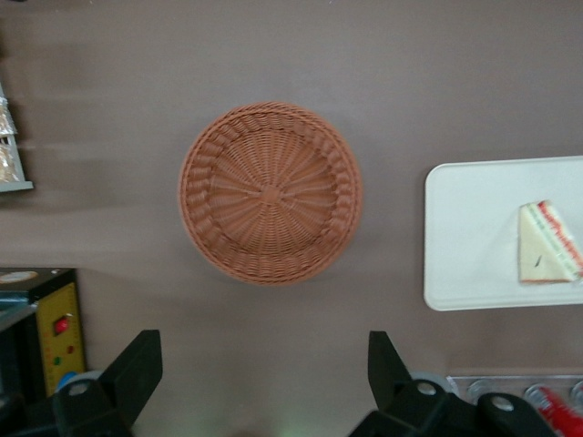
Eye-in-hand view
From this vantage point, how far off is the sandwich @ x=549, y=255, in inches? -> 23.0 inches
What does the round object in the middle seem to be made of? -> It seems to be made of woven wicker.
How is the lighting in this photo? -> Fairly dim but clear
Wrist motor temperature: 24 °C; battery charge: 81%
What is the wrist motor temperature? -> 24 °C
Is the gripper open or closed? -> It is open
